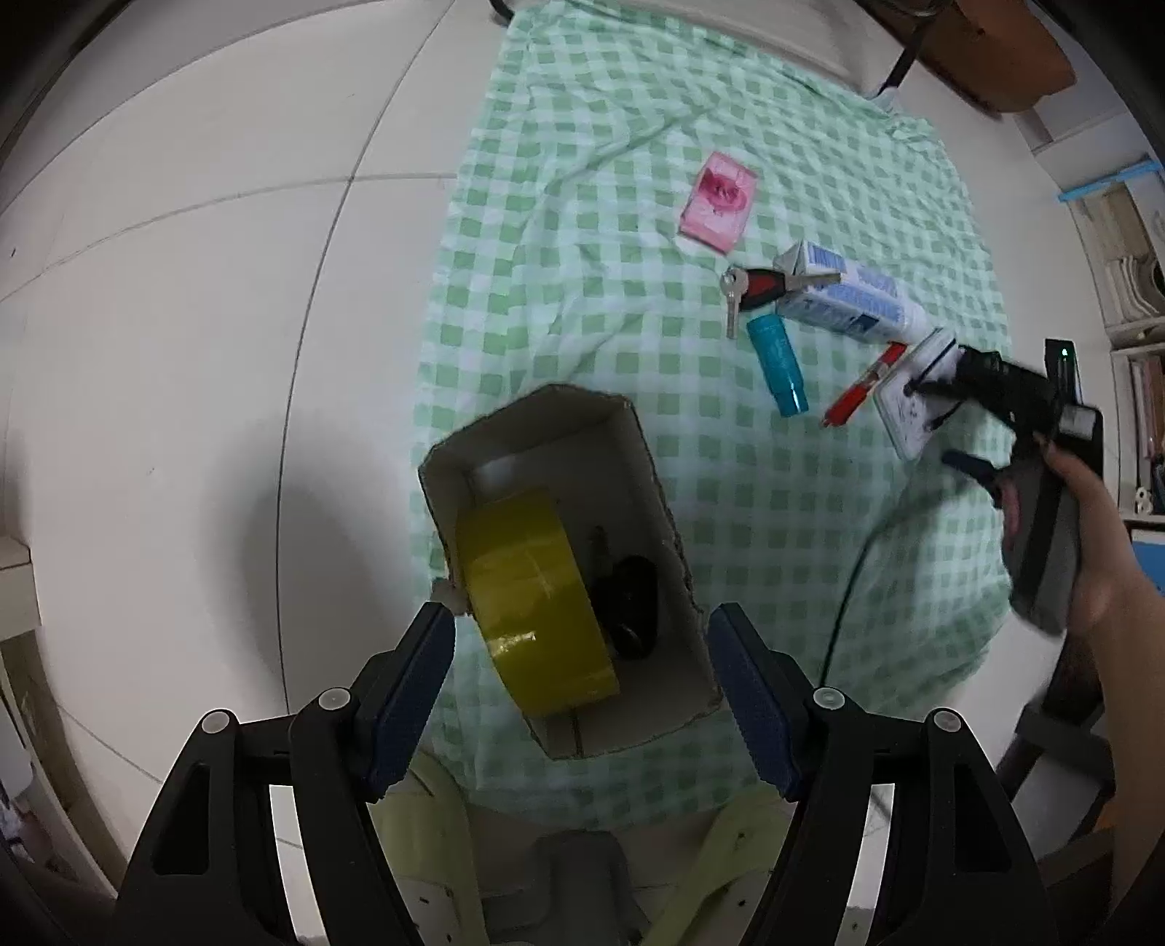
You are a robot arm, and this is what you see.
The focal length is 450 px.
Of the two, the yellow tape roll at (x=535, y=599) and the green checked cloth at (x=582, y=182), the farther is the green checked cloth.
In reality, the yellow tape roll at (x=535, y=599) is 4.4 centimeters wide.
